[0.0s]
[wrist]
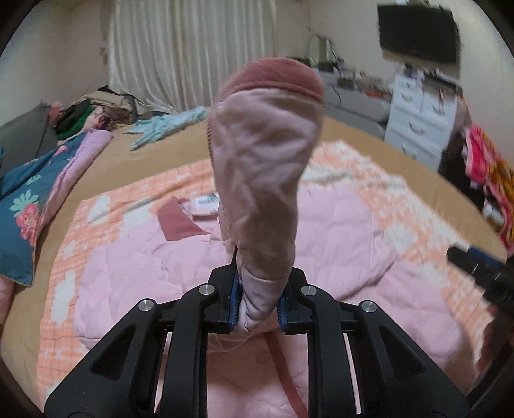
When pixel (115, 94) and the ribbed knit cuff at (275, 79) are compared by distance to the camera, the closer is the ribbed knit cuff at (275, 79).
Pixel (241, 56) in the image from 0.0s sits 207cm from the camera.
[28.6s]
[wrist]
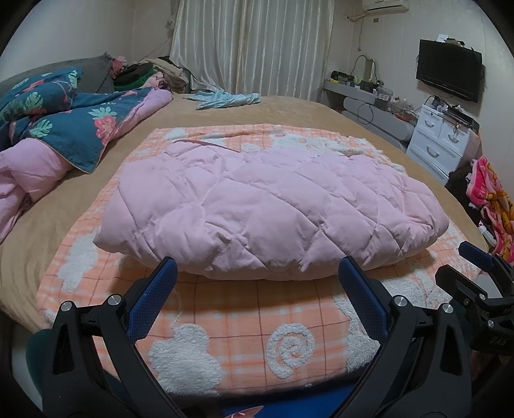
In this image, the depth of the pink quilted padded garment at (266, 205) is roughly 23cm.
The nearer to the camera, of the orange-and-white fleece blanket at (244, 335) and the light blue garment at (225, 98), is the orange-and-white fleece blanket.
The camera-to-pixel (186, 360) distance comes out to 18cm.
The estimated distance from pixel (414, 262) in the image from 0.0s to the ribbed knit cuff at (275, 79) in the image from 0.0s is 38cm.
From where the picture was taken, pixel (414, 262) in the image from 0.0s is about 27cm away.
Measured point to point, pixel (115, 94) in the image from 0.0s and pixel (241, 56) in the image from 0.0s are 167cm apart.
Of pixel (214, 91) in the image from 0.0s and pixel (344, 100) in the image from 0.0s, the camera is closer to pixel (344, 100) in the image from 0.0s.
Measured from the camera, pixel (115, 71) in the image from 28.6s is 130cm away.
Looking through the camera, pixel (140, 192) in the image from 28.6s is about 20cm away.
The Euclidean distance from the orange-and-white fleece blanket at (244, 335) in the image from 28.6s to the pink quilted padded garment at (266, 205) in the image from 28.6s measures 17cm.
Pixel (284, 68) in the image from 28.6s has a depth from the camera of 235cm.
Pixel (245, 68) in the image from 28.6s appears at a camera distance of 230cm.
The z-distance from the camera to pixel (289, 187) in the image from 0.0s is 6cm.
